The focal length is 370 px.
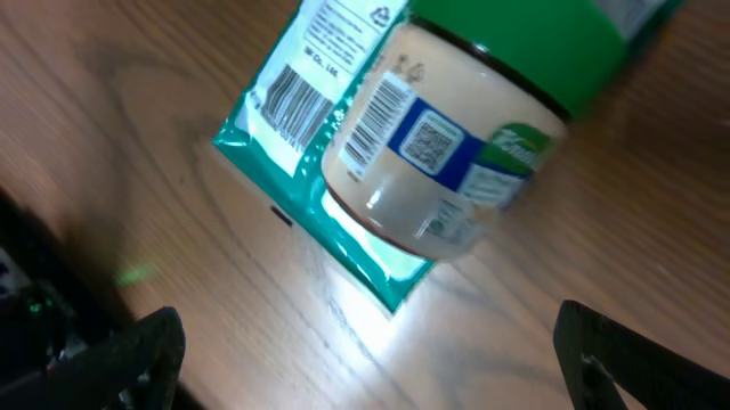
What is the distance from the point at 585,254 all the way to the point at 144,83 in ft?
0.910

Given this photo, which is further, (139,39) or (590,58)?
(139,39)

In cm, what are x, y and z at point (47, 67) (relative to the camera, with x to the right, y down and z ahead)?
(-24.3, -10.5, 28.4)

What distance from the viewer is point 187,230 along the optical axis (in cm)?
24.9

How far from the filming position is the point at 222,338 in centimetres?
25.0

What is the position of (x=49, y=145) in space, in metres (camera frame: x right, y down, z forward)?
(-0.253, -0.047, 0.297)

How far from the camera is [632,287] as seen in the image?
0.153m

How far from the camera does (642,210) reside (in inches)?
5.83

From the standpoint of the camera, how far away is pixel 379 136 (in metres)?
0.111

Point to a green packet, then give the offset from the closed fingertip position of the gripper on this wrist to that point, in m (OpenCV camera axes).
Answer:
(302,137), offset (-0.029, -0.068, 0.091)

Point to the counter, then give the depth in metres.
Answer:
(104, 137), 0.270 metres

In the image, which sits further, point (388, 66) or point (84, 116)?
point (84, 116)

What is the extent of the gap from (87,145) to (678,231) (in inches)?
14.31

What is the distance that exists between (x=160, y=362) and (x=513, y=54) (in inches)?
4.55

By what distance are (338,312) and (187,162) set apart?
13.7cm

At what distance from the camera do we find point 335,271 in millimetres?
208

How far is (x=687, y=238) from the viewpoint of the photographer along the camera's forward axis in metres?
0.144

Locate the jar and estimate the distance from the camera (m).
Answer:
(456, 149), 0.104 m

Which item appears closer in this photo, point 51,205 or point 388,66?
point 388,66

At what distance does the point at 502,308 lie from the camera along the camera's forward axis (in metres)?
0.175
